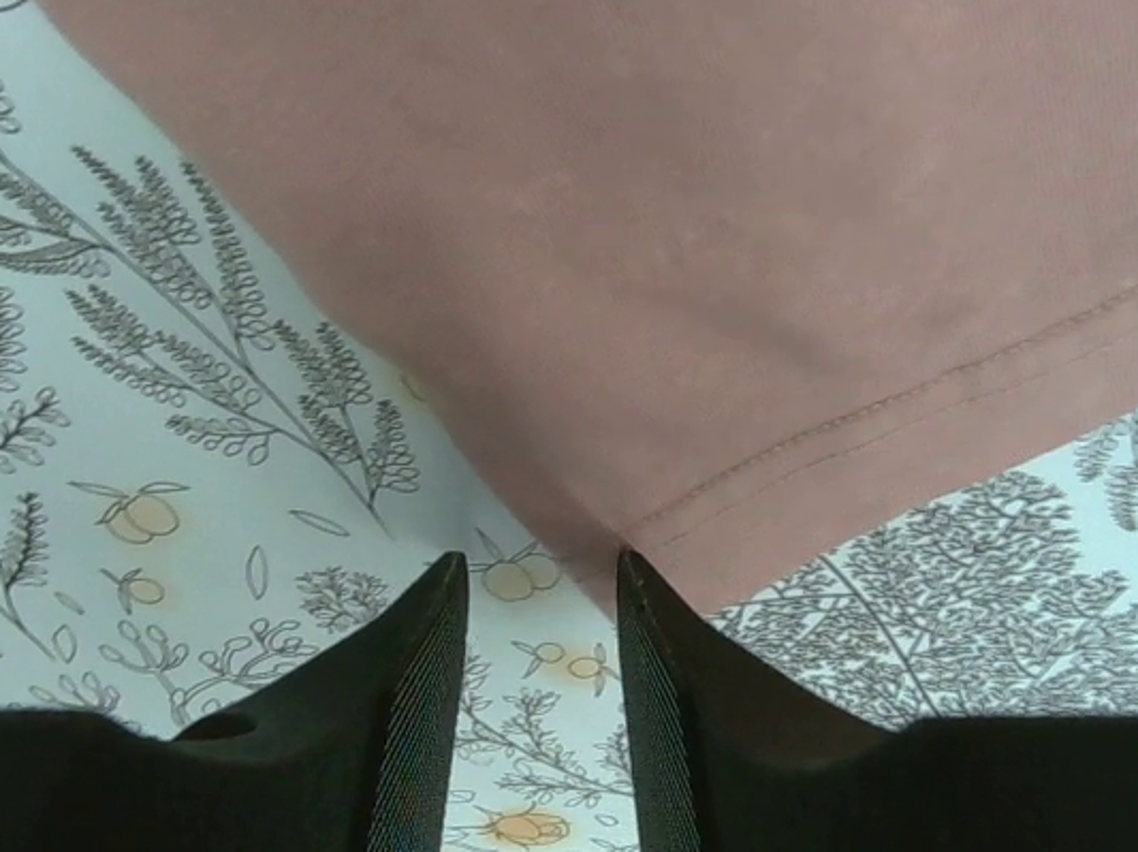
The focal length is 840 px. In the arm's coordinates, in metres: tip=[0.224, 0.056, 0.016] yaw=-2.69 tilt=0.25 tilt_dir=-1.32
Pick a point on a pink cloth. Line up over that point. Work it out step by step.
Pink cloth: at (752, 242)
Going straight down, the gripper lands at: (538, 544)
Gap right in the image ~ 0.032 m
Gap up in the image ~ 0.058 m
Image right, in the arm's axes = (cos(yaw), sin(yaw)) = (cos(-2.69), sin(-2.69)) = (-0.900, -0.436)
Image up, in the arm's axes = (-sin(yaw), cos(yaw)) = (0.436, -0.900)
Move = gap right * image right + gap up * image up = 0.032 * (-0.900, -0.436) + 0.058 * (0.436, -0.900) = (-0.004, -0.066) m
Goal = tip + move = (0.224, 0.056) + (-0.004, -0.066) = (0.220, -0.010) m
Distance to move = sqrt((-0.004)**2 + (-0.066)**2) = 0.066 m
Already lined up (within 0.02 m)? 0.066 >= 0.02, so no
